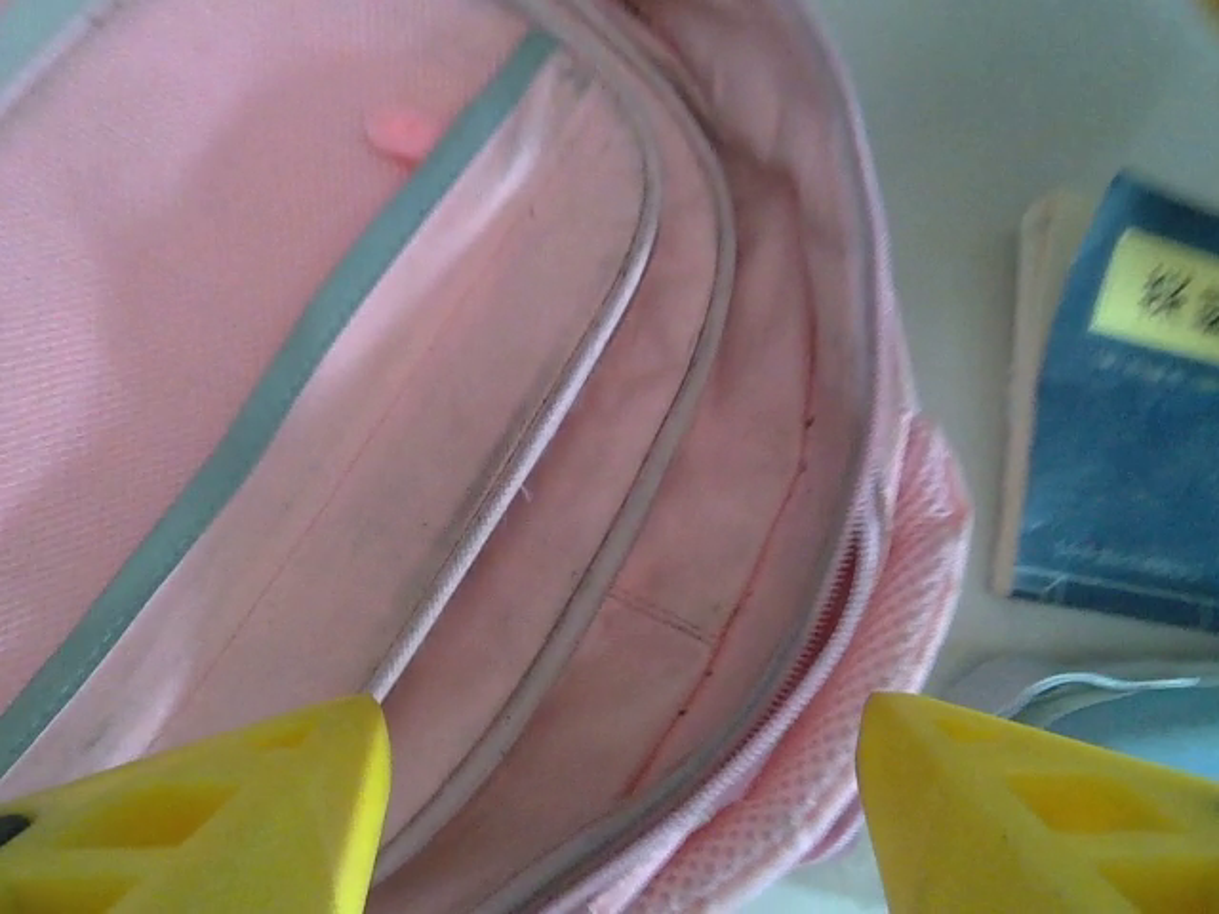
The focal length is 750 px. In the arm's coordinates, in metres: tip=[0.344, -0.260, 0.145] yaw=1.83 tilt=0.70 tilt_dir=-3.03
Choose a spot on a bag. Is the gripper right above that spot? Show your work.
Bag: at (454, 357)
Spot straight below the gripper: (581, 692)
Gap right in the picture ≈ -0.030 m
Gap up in the picture ≈ 0.073 m
Picture right, in the arm's axes = (cos(yaw), sin(yaw)) = (cos(1.83), sin(1.83)) = (-0.256, 0.967)
Picture up, in the arm's axes = (-sin(yaw), cos(yaw)) = (-0.967, -0.256)
Move = gap right × picture right + gap up × picture up = -0.030 × (-0.256, 0.967) + 0.073 × (-0.967, -0.256) = (-0.063, -0.048) m
Goal = tip + move = (0.344, -0.260) + (-0.063, -0.048) = (0.281, -0.308) m
Distance to move = √((-0.063)² + (-0.048)²) = 0.079 m
Lined up (within 0.02 m)? 0.079 ≥ 0.02, so no
